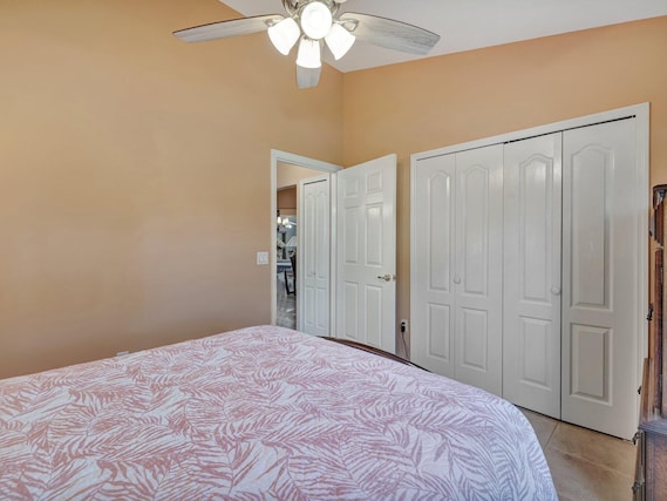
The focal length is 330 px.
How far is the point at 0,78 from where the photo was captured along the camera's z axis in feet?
5.42

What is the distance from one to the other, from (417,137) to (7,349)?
3218 millimetres

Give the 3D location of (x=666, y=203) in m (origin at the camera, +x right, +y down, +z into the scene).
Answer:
(0.86, -0.12, 0.87)

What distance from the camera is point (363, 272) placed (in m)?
3.22

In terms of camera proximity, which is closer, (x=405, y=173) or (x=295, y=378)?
(x=295, y=378)

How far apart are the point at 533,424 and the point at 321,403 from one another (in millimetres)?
1993

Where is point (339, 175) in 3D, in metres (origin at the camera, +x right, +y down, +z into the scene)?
(0.06, -0.80, 3.46)

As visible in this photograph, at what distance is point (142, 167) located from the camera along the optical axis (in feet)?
7.05

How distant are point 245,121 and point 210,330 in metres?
1.72

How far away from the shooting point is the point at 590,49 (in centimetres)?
216

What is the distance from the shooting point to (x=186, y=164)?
2.37m

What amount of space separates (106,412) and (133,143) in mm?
1763

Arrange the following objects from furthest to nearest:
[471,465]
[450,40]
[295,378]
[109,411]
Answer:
[450,40]
[295,378]
[109,411]
[471,465]

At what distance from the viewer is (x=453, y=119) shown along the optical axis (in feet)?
9.11

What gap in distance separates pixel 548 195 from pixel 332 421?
2199 millimetres

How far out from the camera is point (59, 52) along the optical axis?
71.6 inches

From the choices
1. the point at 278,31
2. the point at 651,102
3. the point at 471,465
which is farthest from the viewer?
the point at 651,102

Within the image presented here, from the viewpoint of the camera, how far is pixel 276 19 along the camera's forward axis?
5.08 feet

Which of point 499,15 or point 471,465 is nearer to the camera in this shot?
point 471,465

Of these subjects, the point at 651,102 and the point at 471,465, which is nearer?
the point at 471,465

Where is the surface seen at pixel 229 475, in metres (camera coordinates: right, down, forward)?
(-0.23, 0.49, 0.70)

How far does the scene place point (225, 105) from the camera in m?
2.58

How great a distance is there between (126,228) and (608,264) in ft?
10.1
